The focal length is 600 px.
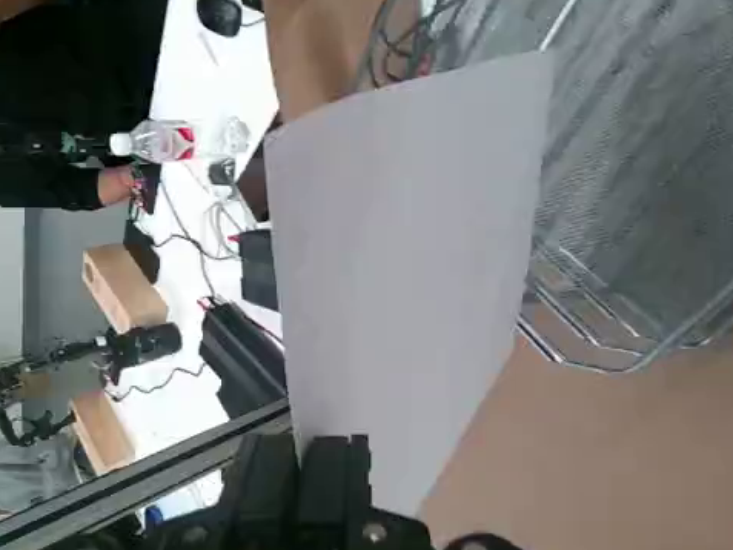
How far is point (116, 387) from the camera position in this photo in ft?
5.616

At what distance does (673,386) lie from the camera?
1.955ft

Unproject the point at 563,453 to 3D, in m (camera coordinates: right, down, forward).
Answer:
(0.229, 0.209, 0.699)

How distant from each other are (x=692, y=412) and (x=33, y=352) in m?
5.466

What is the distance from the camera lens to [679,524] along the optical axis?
61.8 centimetres

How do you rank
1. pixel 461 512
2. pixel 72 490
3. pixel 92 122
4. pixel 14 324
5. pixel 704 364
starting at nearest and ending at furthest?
pixel 704 364 < pixel 72 490 < pixel 461 512 < pixel 92 122 < pixel 14 324

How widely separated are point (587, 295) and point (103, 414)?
1640mm

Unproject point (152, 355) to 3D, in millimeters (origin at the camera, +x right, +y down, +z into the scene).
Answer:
(-477, 180, 1305)

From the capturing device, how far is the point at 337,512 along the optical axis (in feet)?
0.389

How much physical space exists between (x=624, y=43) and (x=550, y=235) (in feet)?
0.490

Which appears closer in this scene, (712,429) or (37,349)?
(712,429)

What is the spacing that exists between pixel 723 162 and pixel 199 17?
85.4cm

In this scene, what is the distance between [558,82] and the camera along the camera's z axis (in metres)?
0.450

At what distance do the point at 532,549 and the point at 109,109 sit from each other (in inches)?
56.44

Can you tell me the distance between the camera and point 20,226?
4407 millimetres

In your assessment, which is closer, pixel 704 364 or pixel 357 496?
pixel 357 496

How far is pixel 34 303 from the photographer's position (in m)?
4.730

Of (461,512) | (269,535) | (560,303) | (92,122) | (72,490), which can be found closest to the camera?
(269,535)

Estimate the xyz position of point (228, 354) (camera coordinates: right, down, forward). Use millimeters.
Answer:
(-256, 146, 1087)

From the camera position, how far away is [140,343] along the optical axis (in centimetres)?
128.4

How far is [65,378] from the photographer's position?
478.2 cm

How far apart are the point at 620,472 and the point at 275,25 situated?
0.711 metres

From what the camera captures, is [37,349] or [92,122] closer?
[92,122]
